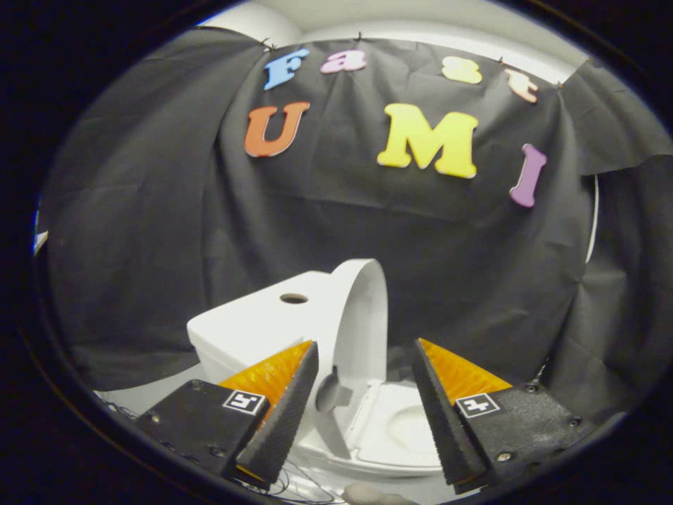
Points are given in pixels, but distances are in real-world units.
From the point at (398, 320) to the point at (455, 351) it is 37 cm.
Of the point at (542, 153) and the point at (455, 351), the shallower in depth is the point at (542, 153).
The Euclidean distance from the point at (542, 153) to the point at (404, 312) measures 109 cm.
